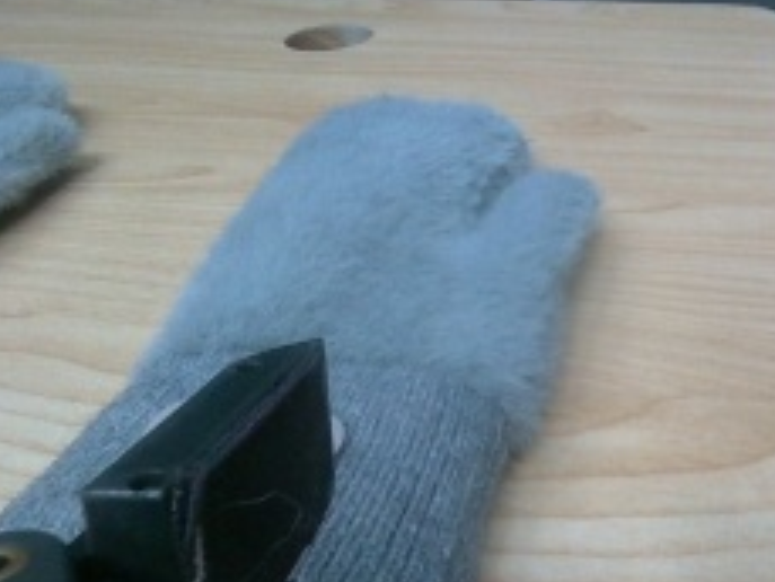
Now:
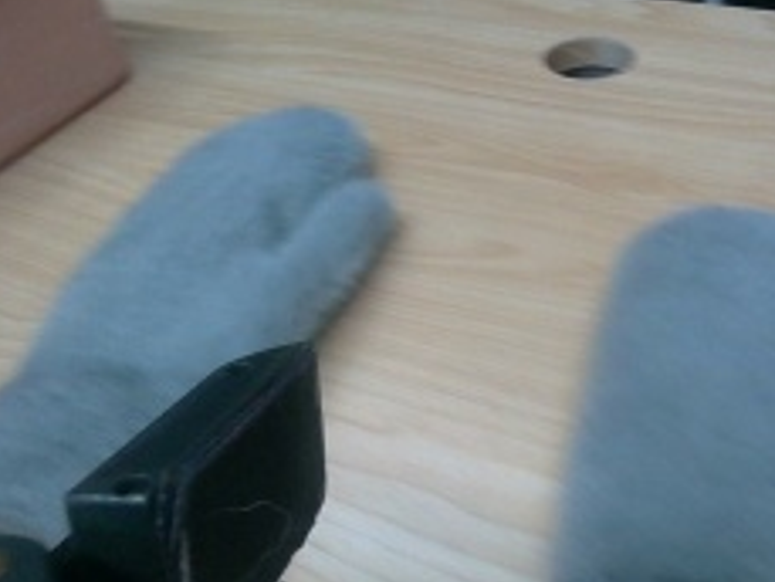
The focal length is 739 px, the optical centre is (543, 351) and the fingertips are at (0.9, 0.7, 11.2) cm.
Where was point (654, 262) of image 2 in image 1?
[318, 133]
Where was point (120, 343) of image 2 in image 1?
out of view
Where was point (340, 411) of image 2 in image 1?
out of view
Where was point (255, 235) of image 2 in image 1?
out of view
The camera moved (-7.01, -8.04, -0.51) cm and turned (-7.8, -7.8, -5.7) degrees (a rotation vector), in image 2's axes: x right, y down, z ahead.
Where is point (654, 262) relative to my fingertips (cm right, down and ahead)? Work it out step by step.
Match in image 1: (318, 133)
Lens distortion: small
With the camera's turn undone = (318, 133) rotated by (7.8, 7.8, 5.7) degrees = (443, 10)
Shift in y = 10 - 262 = -252 px
Pixels from centre = 10 - 351 = -341 px
Depth = (focal length * move down - pixels from centre * move ahead) / shift = (739 * (-8.04) - (-341) * (-0.51)) / (-252) = (-5941.56 - 173.91) / (-252) = -6115.47 / (-252) = 24.3 cm
Right of the camera = (x - centre x) * depth / focal length = (654 - 543) * 24.3 / 739 = 3.6 cm
Down from the camera = (y - centre y) * depth / focal length = (262 - 351) * 24.3 / 739 = -2.9 cm
Offset = (right, down, depth) - fingertips = (3.6, -2.9, 24.3) - (0.9, 0.7, 11.2) = (2.7, -3.6, 13.1) cm
Would closing now pinch that exact spot? no
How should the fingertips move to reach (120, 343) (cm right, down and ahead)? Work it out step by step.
Match in image 1: out of view, so can't triangulate
Estimated depth ~ 22.9 cm
Right of the camera = (x - centre x) * depth / focal length = (120 - 543) * 22.9 / 739 = -13.1 cm
Down from the camera = (y - centre y) * depth / focal length = (343 - 351) * 22.9 / 739 = -0.2 cm
Offset = (right, down, depth) - fingertips = (-13.1, -0.2, 22.9) - (0.9, 0.7, 11.2) = (-14.0, -0.9, 11.7) cm
Would closing now pinch that exact spot? no
